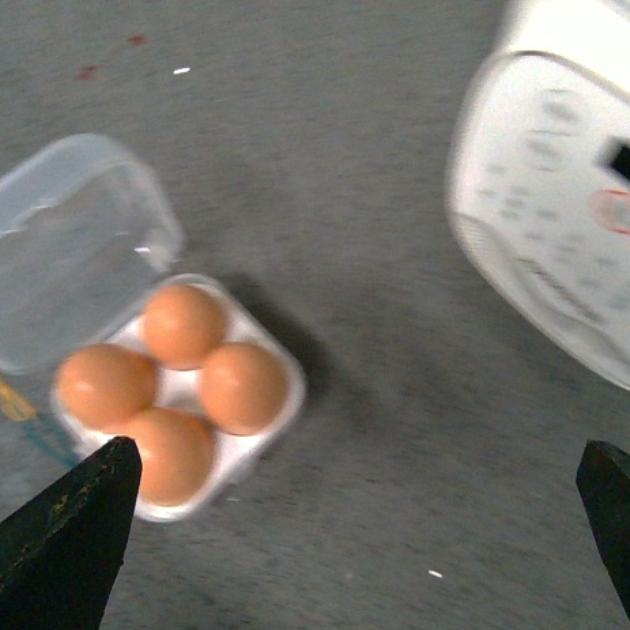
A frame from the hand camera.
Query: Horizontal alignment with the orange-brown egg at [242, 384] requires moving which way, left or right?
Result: left
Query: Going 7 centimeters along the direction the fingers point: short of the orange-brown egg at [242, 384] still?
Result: yes
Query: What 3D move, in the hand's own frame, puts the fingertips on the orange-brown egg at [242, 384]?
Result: left 3.5 centimeters; down 6.6 centimeters; forward 11.5 centimeters
